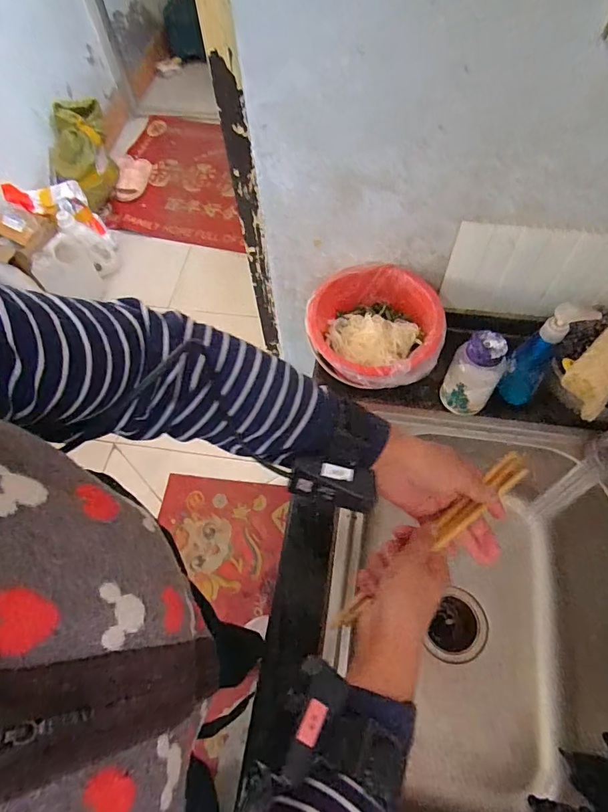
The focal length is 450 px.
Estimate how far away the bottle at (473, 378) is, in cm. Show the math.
Opposite edges: (494, 332), (453, 413)
Real size ≈ 12.2 cm
Size in pixels = √((494 - 453)² + (413 - 332)²) = 91 px
Depth = focal length × real size / size in pixels = 450 × 12.2 / 91 = 60.3 cm
